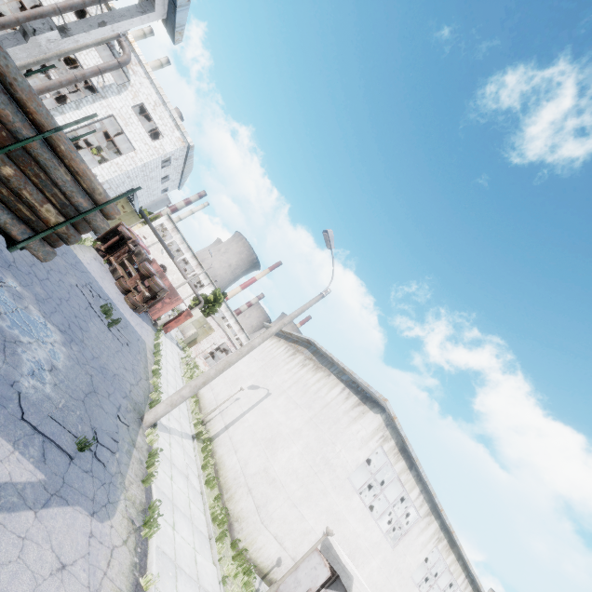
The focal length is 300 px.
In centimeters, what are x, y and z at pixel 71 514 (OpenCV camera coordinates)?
(-405, 393, 536)

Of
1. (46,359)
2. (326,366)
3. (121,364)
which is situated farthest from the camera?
(326,366)

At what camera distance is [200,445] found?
1576 cm

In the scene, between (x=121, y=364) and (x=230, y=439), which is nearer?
(x=121, y=364)

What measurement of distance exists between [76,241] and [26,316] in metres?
3.98

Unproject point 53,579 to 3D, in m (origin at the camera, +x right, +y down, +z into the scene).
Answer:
(-3.54, 4.14, 4.35)

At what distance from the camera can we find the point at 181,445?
12981 mm

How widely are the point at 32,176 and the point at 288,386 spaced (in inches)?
619

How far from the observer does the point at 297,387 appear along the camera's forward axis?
1774cm

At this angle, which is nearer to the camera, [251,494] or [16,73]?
[16,73]

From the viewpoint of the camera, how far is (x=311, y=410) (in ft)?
50.8

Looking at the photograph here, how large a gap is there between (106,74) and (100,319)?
2116 centimetres

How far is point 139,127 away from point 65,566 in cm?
2813

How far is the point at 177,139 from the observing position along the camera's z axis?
25526 millimetres

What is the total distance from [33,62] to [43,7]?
10412mm

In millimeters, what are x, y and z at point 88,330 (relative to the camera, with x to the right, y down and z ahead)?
(-8085, 1376, 11636)

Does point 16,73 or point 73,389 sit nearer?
point 16,73

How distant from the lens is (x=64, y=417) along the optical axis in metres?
6.86

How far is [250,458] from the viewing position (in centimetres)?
1456

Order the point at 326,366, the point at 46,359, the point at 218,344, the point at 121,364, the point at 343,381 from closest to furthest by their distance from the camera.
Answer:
1. the point at 46,359
2. the point at 121,364
3. the point at 343,381
4. the point at 326,366
5. the point at 218,344

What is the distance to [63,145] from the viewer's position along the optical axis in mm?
5021

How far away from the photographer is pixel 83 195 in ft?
18.7

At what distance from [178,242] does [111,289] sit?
4737cm
